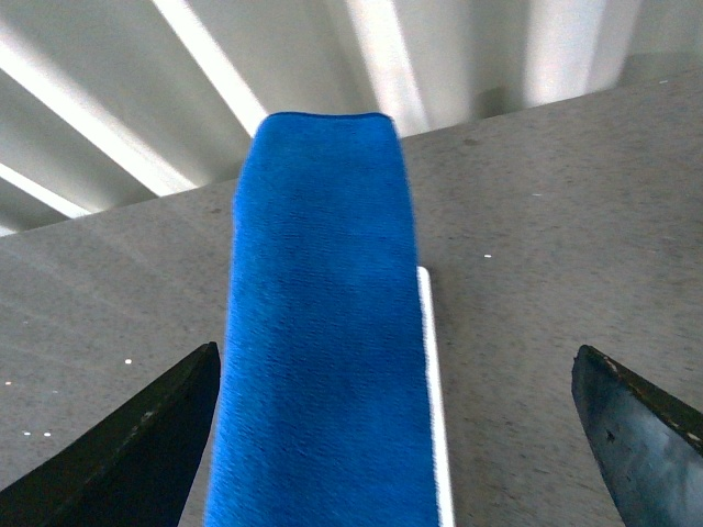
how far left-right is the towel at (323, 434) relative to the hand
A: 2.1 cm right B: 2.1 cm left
B
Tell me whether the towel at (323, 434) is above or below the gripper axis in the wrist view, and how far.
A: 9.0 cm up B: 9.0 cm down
B
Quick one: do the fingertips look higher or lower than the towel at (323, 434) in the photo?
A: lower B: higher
B
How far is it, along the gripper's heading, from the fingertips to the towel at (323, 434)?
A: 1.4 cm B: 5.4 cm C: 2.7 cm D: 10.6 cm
B
